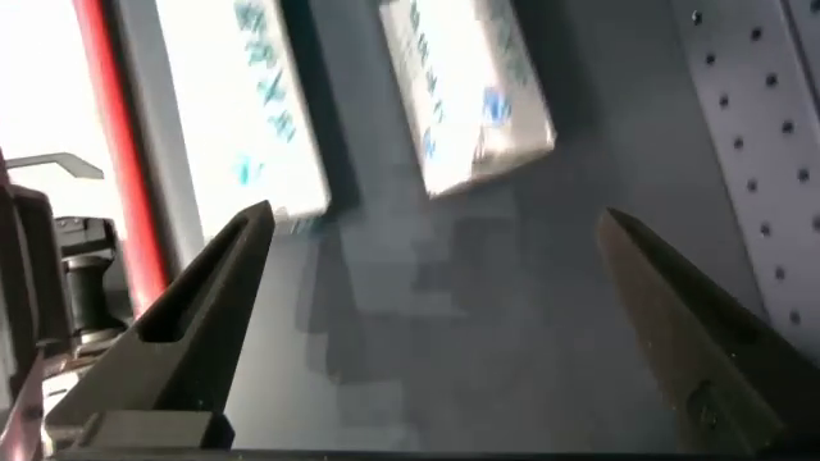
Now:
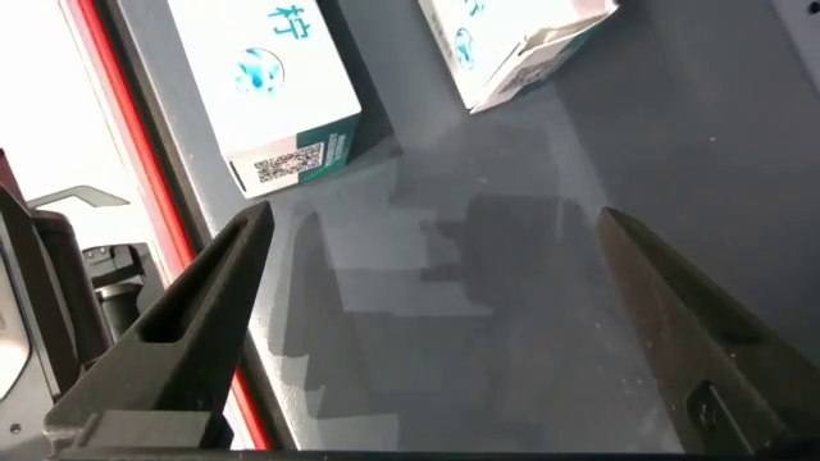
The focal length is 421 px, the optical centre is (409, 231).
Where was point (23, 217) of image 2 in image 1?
[7, 199]
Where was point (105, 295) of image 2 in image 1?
[72, 265]
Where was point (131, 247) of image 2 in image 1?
[105, 222]
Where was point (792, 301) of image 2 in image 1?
hidden
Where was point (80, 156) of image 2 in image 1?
[67, 124]
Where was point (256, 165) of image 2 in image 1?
hidden
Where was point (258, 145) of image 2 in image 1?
hidden
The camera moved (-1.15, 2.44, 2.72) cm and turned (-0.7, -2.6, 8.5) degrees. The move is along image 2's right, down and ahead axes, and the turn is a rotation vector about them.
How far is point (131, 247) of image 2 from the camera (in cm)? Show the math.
Match in image 1: (105, 222)
Lens distortion: small
Without the rotation = (105, 222) rotated by (0.7, 2.6, -8.5) degrees = (135, 259)
Parallax in y = 259 − 247 = 12 px
Pixels from centre = 259 − 231 = 28 px
Depth = (focal length × move down − pixels from centre × move ahead) / parallax = (421 × 2.44 − 28 × 2.72) / 12 = (1027.24 − 76.16) / 12 = 951.08 / 12 = 79.3 cm
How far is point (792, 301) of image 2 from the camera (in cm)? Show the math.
Match in image 1: hidden, so can't triangulate
Depth ≈ 19.8 cm
